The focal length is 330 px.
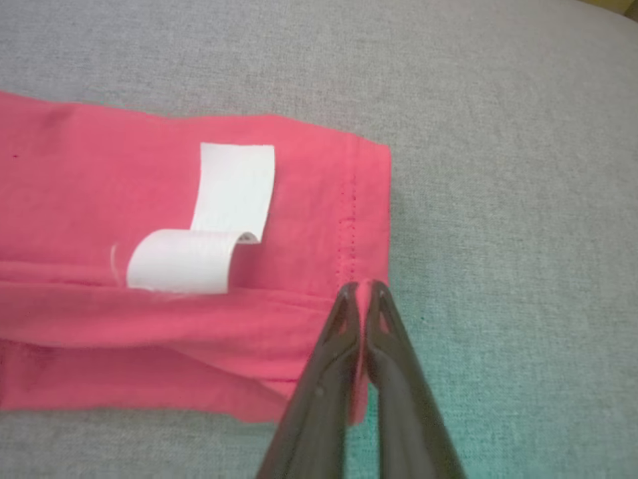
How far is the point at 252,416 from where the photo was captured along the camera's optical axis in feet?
0.364

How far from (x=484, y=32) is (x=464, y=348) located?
0.227 m

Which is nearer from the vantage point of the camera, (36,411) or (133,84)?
(36,411)

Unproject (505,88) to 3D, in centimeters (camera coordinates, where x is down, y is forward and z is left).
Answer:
(-9.5, 19.8, -11.6)

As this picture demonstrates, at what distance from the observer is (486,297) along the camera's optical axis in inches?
5.38

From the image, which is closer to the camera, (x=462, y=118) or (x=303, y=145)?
(x=303, y=145)

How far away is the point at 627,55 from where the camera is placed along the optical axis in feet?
0.789

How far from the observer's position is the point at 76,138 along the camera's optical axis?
0.464 ft

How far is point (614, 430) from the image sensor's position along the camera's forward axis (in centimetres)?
11.3

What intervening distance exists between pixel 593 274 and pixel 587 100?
13.6cm

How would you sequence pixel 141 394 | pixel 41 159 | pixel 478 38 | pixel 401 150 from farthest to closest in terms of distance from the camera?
pixel 478 38, pixel 401 150, pixel 41 159, pixel 141 394

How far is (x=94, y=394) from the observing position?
11.5 cm

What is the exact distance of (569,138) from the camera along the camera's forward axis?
18.2 cm

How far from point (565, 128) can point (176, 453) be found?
0.255 m

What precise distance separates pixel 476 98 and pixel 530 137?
3.9 cm

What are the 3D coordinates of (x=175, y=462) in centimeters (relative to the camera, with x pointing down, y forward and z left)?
(7.5, 11.0, 4.9)

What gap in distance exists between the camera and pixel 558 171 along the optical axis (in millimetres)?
169

